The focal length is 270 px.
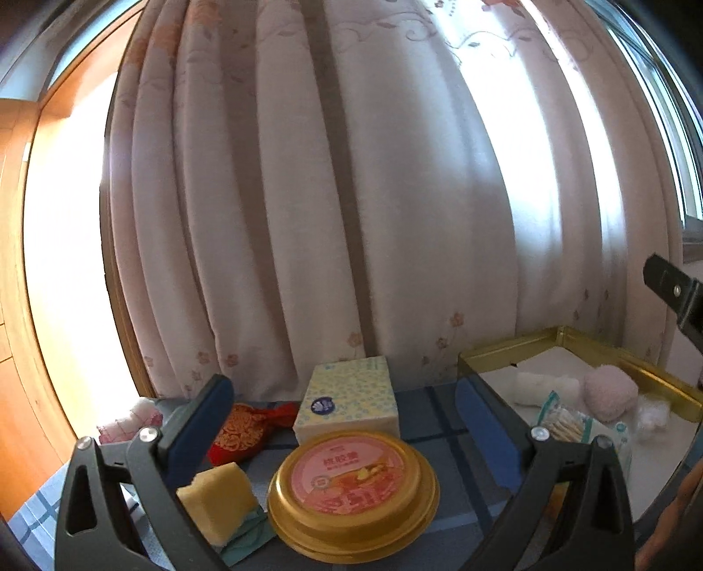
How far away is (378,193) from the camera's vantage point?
28.4cm

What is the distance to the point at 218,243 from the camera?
282 millimetres

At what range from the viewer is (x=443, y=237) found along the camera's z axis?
0.956ft

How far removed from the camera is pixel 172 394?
358 mm

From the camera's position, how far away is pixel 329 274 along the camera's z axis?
1.006 ft

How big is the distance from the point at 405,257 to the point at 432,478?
231 millimetres

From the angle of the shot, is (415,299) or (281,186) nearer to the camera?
(281,186)

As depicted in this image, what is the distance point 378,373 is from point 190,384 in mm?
286

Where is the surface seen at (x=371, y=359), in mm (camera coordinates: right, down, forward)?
(34, 73, 330)

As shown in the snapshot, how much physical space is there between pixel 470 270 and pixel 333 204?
0.179 m

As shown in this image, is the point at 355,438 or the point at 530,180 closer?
the point at 355,438

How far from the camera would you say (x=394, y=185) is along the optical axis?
0.917 ft

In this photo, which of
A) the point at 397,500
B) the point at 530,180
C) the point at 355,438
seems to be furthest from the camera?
the point at 530,180

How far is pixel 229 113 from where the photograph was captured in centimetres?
26.0

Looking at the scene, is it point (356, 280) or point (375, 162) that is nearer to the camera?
point (375, 162)

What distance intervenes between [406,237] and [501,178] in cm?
15.1

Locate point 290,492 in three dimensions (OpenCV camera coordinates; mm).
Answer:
(-35, 123, 138)

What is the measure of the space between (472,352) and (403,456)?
0.201 meters

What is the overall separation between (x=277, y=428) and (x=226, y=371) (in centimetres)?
11.2

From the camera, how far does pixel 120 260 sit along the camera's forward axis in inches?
10.97

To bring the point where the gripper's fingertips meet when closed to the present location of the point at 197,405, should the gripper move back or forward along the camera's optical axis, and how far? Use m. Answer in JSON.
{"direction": "back", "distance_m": 0.053}

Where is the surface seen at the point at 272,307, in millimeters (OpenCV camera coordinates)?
(-90, 8, 327)

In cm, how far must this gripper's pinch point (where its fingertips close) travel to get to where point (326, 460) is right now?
8.9

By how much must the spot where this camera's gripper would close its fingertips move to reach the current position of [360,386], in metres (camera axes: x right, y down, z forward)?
(0.017, 0.053, 0.135)

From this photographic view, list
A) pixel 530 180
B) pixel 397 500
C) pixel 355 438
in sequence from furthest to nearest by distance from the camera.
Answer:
1. pixel 530 180
2. pixel 355 438
3. pixel 397 500

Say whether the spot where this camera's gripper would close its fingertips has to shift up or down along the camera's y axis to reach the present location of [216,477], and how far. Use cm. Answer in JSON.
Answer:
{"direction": "down", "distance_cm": 8.1}

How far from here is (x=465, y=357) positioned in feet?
1.026
